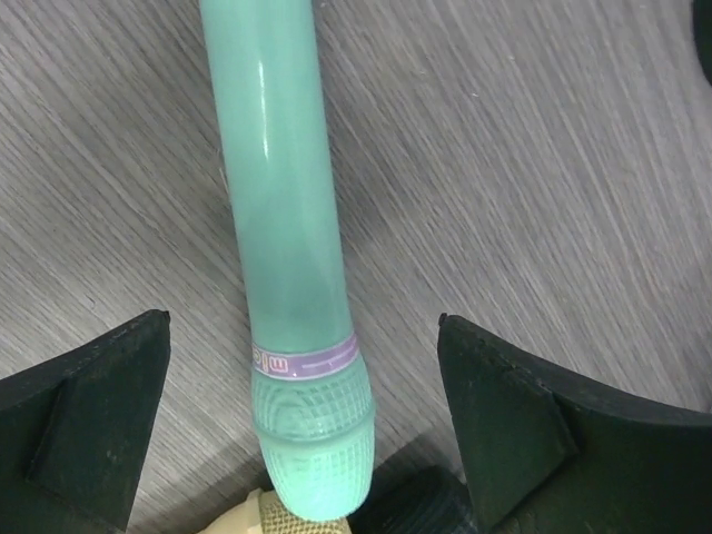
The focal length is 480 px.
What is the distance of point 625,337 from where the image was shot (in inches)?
9.73

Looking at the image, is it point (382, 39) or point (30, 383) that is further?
point (382, 39)

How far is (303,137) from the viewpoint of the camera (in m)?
0.139

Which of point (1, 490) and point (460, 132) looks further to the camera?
point (460, 132)

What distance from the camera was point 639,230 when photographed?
0.230 metres

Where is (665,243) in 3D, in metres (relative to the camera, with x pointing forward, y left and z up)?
(0.237, -0.143, 0.011)

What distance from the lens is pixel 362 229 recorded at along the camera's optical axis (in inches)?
7.37

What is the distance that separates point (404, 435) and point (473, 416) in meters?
0.110

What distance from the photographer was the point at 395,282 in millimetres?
198

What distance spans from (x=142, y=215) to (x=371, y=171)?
0.084 meters

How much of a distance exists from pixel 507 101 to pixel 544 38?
0.086ft

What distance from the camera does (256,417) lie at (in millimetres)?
163

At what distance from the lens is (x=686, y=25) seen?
0.674ft

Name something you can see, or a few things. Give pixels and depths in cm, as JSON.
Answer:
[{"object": "teal microphone", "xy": [284, 223], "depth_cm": 14.3}]

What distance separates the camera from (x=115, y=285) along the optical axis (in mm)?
164

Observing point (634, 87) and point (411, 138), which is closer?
point (411, 138)

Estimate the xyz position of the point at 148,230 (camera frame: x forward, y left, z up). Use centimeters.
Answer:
(16.2, 7.3, 1.3)

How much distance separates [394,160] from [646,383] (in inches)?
7.31
